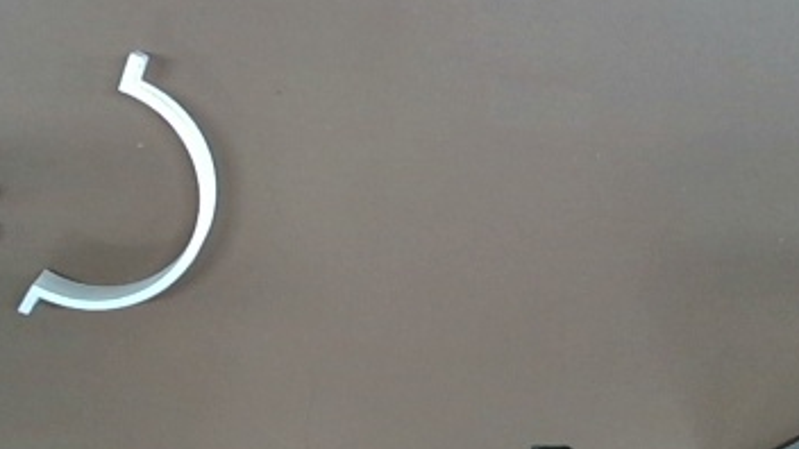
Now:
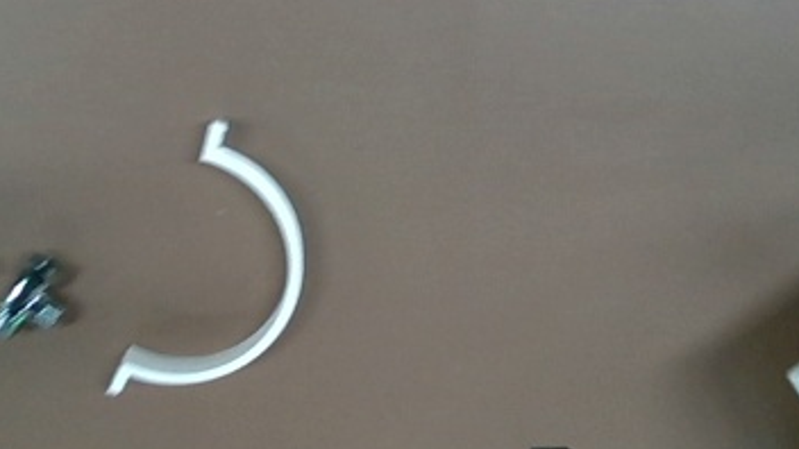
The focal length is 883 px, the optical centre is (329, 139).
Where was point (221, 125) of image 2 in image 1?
[141, 58]
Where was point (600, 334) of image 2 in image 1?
[511, 298]
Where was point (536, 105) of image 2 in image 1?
[460, 61]
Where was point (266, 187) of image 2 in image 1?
[183, 123]
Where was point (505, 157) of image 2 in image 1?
[425, 112]
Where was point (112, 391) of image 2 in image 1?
[22, 310]
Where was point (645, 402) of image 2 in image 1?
[553, 371]
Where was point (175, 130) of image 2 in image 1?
[97, 59]
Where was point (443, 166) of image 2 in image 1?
[362, 116]
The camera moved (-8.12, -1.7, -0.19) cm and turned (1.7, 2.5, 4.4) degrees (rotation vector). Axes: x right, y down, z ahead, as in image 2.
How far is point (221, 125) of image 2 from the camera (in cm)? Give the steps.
Match in image 1: (141, 58)
Lens distortion: small
Corrected for the turn = (141, 58) rotated by (-1.7, -2.5, -4.4) degrees = (96, 100)
Parallax in x = 96 - 221 = -125 px
Pixels from centre = 96 - 329 = -233 px
Depth = (focal length * move right - pixels from centre * move ahead) / parallax = (883 * (-8.12) - (-233) * (-0.19)) / (-125) = (-7169.96 - 44.27) / (-125) = -7214.23 / (-125) = 57.7 cm
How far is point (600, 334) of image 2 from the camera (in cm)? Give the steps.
Match in image 1: (511, 298)
Lens distortion: small
Corrected for the turn = (511, 298) rotated by (-1.7, -2.5, -4.4) degrees = (485, 311)
Parallax in x = 485 - 600 = -115 px
Pixels from centre = 485 - 329 = 156 px
Depth = (focal length * move right - pixels from centre * move ahead) / parallax = (883 * (-8.12) - 156 * (-0.19)) / (-115) = (-7169.96 - (-29.64)) / (-115) = -7140.32 / (-115) = 62.1 cm
